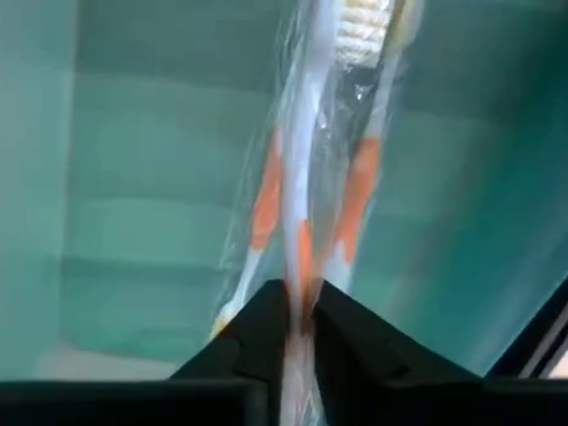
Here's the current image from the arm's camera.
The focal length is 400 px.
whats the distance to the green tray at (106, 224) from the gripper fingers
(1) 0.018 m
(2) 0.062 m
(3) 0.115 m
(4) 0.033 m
(3) 0.115 m

